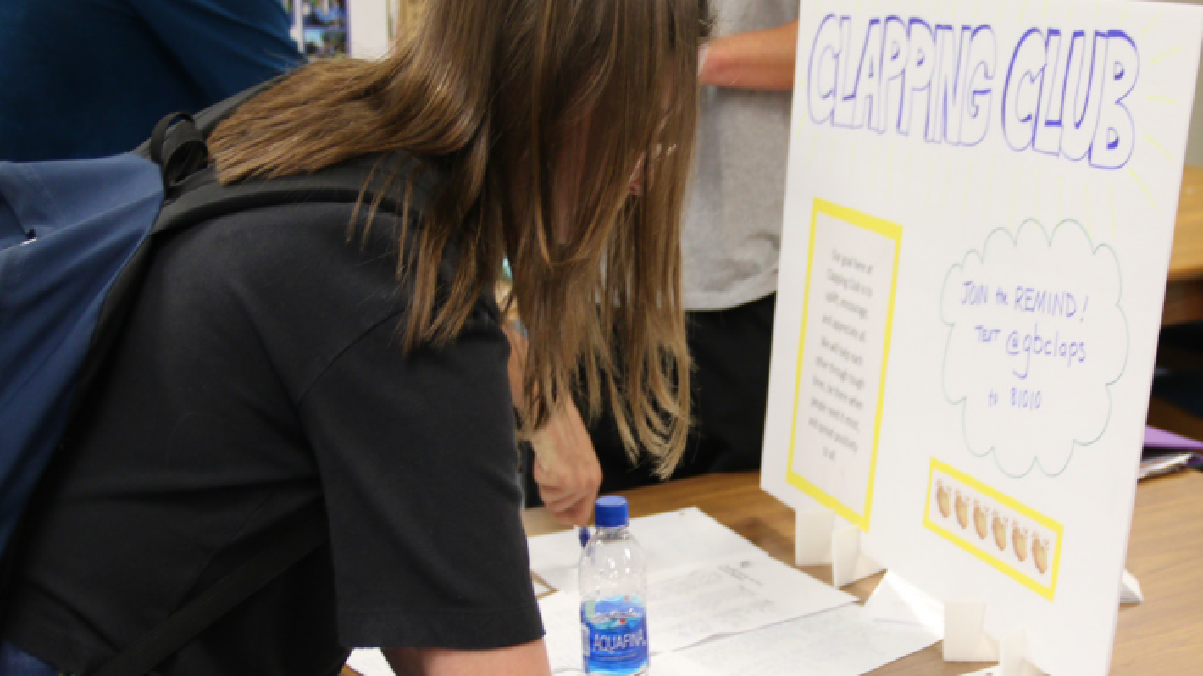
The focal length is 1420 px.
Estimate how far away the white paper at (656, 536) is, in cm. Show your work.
Edge pixels: (531, 569), (735, 532)
Real span ≈ 22.7 cm
Apparent span = √((735 − 531)² + (569 − 532)²) = 207 px
Depth = focal length × real span ÷ apparent span = 1420 × 22.7 ÷ 207 = 155.7 cm
